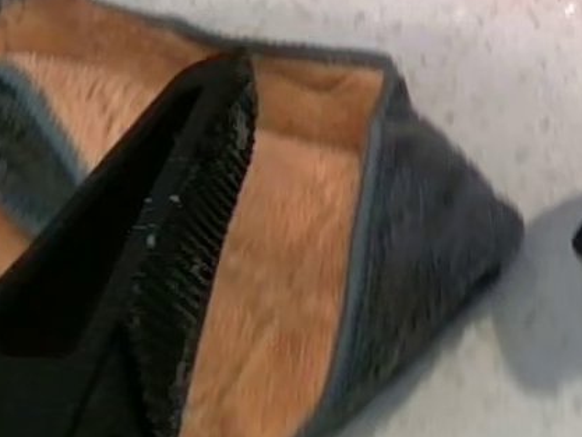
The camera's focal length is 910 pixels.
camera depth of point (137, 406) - 3.6 inches
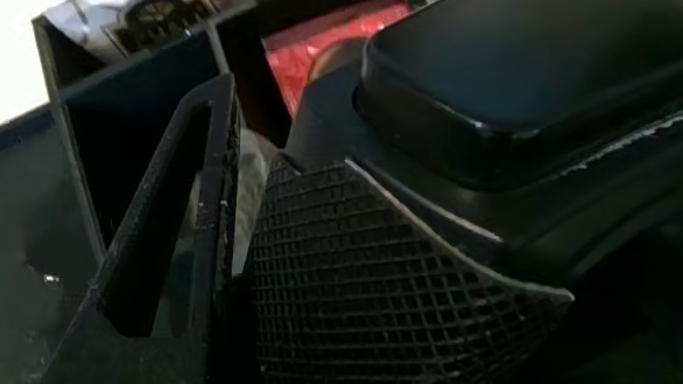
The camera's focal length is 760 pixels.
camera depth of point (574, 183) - 3.0 inches
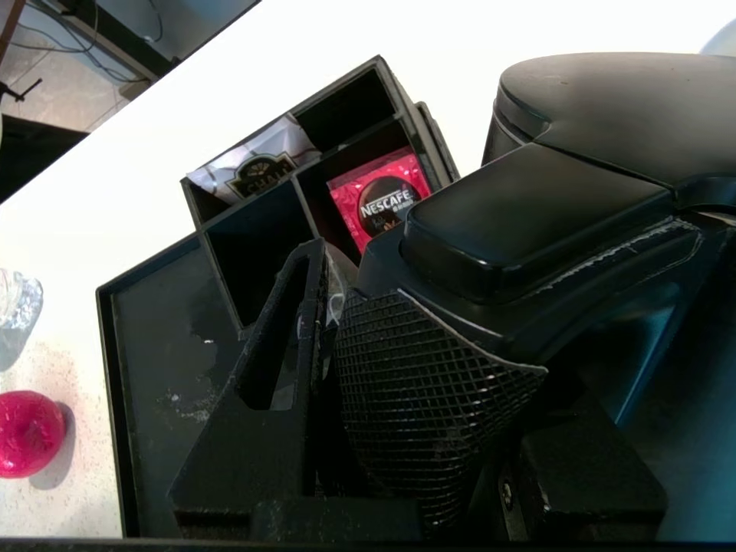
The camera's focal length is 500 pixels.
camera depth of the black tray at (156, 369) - 17.6 inches
